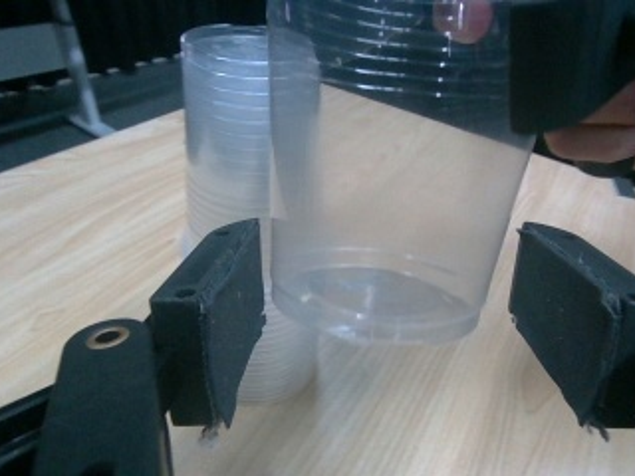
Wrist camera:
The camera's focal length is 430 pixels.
Question: Find the depth of the point at (x=225, y=254). Use metres. Return JSON.
Answer: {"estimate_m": 0.088}

Question: How much larger is the depth of the point at (x=189, y=203) than that of the point at (x=395, y=199), in metres? Return JSON.
Answer: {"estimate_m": 0.099}

Question: Which has the larger depth value, the point at (x=614, y=26) or the point at (x=254, y=38)? Return JSON.
Answer: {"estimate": "point at (x=254, y=38)"}

Question: depth of the point at (x=38, y=403)
Use metres. Return JSON.
Answer: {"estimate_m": 0.065}

Question: How far does the point at (x=189, y=203) sit from the point at (x=147, y=114), in metres? Return JSON.
Answer: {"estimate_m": 1.884}

Question: Between the point at (x=254, y=38) and the point at (x=38, y=403), what's the distance, in metres? Return JSON.
Answer: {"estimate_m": 0.140}

